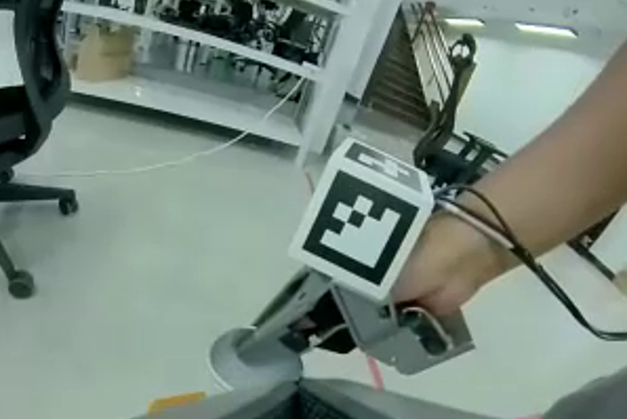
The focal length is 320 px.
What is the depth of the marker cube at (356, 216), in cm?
19.6
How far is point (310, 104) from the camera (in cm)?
223.0
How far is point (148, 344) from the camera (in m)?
0.713
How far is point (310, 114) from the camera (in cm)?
221.9
